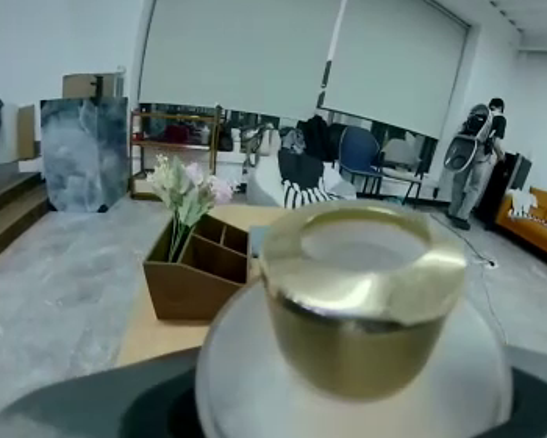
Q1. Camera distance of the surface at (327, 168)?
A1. Approximately 2171 mm.

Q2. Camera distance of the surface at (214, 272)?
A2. Approximately 449 mm.

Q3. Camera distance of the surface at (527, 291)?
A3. Approximately 1040 mm.

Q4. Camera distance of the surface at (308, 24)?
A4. Approximately 1819 mm.

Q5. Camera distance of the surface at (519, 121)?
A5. Approximately 1855 mm.

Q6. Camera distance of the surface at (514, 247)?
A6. Approximately 1668 mm.

